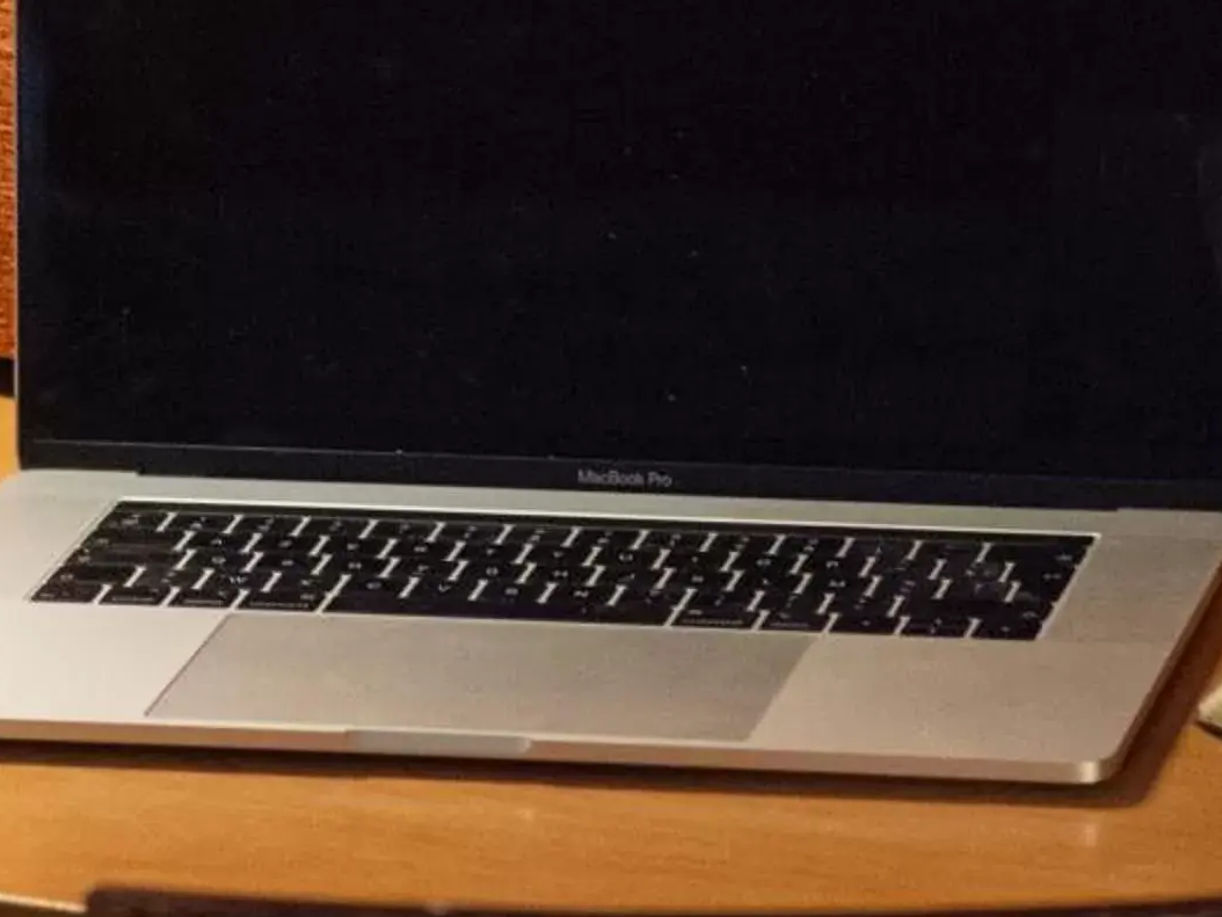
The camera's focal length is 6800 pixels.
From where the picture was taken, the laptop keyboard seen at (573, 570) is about 179.9 cm away.
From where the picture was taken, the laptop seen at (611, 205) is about 185.8 cm away.
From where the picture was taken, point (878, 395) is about 184.5 cm away.
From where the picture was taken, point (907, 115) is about 184.0 cm away.
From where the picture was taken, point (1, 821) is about 167.4 cm away.
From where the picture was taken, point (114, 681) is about 173.0 cm away.
